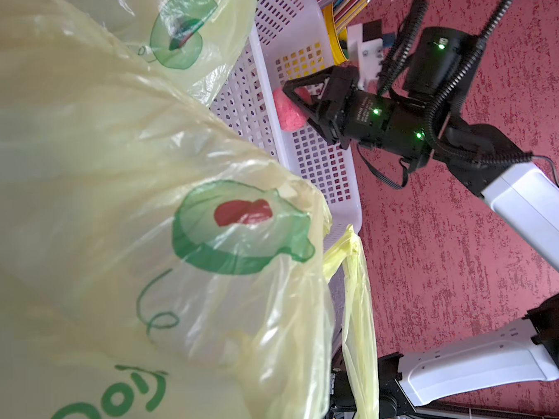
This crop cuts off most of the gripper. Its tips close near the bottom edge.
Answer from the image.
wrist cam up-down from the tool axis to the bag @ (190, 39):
Up: 11 cm.
